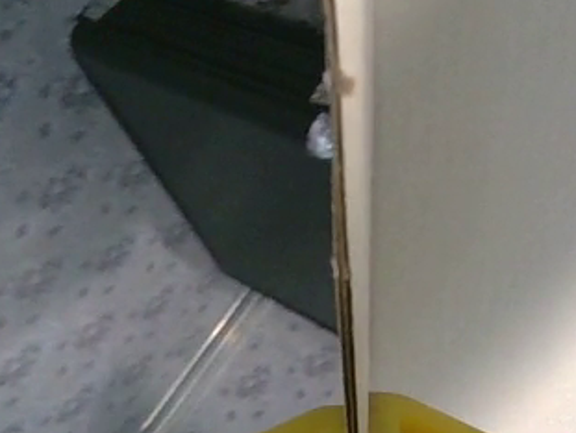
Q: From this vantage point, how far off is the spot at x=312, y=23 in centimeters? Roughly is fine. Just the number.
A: 38
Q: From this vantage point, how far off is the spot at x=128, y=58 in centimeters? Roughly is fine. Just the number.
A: 41
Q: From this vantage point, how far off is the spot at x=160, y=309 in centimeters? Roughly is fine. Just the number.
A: 82
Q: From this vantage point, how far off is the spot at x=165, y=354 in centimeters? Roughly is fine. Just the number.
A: 88
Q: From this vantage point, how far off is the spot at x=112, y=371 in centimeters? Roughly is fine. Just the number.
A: 80
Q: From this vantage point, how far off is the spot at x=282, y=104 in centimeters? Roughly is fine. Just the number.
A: 35
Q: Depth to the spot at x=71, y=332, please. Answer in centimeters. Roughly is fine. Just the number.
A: 72
